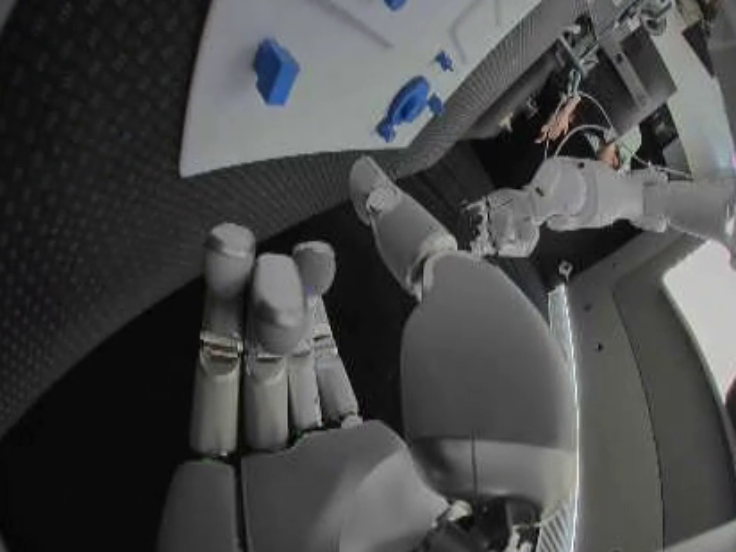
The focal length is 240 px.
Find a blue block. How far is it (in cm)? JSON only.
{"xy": [276, 70], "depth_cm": 9.5}
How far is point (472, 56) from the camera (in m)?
0.256
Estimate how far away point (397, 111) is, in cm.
25.4
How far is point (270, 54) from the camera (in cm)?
9.4
